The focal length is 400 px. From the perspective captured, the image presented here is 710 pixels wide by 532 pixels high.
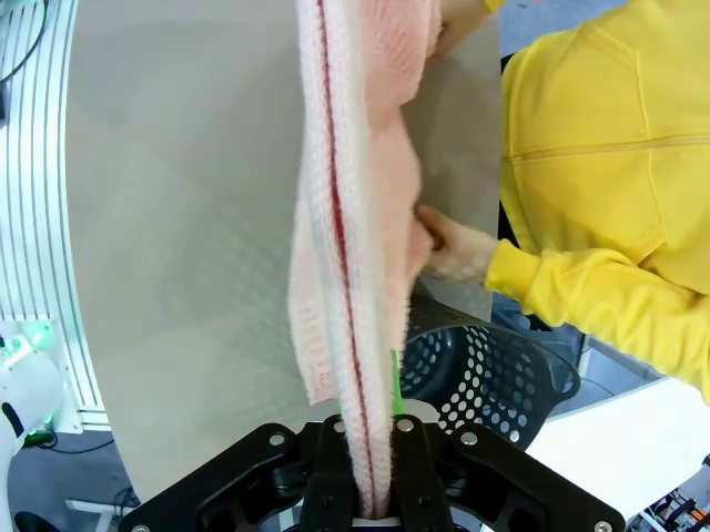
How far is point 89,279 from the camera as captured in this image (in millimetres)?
455

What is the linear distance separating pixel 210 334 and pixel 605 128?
545mm

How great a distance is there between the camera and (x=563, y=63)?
41.0 centimetres

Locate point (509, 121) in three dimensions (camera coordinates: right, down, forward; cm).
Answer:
(22.4, -22.3, 52.9)

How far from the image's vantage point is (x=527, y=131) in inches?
19.16

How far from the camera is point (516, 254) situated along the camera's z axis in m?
0.44

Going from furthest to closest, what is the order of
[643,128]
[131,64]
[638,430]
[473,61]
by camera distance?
[638,430], [473,61], [131,64], [643,128]

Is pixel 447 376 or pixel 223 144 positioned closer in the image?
pixel 223 144

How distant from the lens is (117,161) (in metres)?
0.43

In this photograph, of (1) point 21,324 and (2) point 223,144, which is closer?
(2) point 223,144

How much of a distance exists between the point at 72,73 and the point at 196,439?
0.55 m

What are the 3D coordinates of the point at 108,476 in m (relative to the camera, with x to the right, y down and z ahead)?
(-1.194, 0.972, 1.497)

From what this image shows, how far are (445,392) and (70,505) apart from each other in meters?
2.18

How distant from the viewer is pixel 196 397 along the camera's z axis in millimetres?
525

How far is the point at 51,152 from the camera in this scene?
516mm

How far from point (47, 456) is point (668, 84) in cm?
241.7

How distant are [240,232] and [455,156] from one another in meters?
0.30

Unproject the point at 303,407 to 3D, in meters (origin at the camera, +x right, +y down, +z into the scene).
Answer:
(-0.077, 0.195, 0.563)

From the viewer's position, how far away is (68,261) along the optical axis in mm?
564

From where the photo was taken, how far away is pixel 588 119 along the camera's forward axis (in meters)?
0.38

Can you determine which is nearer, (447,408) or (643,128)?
(643,128)

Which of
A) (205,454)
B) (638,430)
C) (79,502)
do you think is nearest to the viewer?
(205,454)

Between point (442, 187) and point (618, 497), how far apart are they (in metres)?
1.07
